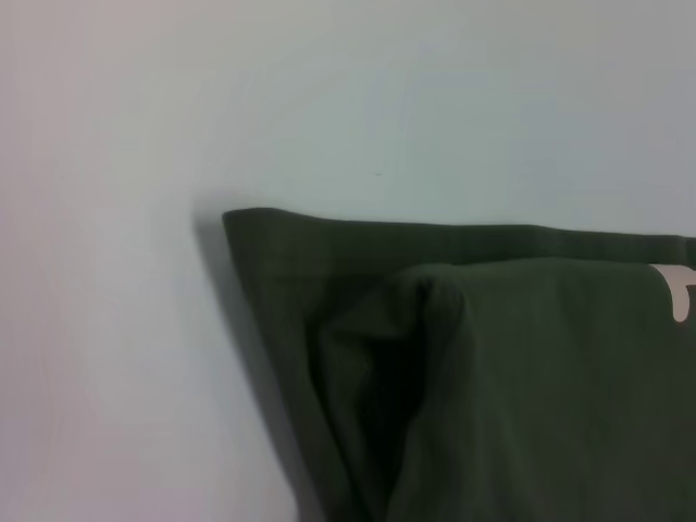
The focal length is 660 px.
[request] Under 300 millimeters from the camera, pixel [247, 308]? Return a boolean.
[reply] true
[request] Report the depth difference of pixel [651, 330] with respect to pixel [191, 487].
[reply] 87 millimeters
[request] Please tell me the depth of pixel [116, 395] as seen from the camera.
[reply] 164 millimeters
[request] How far is pixel [651, 330] located from pixel [116, 395]?
[reply] 194 millimeters
[request] Depth-wise, which is further back, pixel [381, 397] or pixel [138, 438]?
[reply] pixel [381, 397]
[request] What depth would a depth sensor at the camera report for pixel [533, 455]?
[reply] 198 millimeters
[request] Q: distance between pixel [533, 455] and pixel [191, 487]?
[reply] 99 millimeters
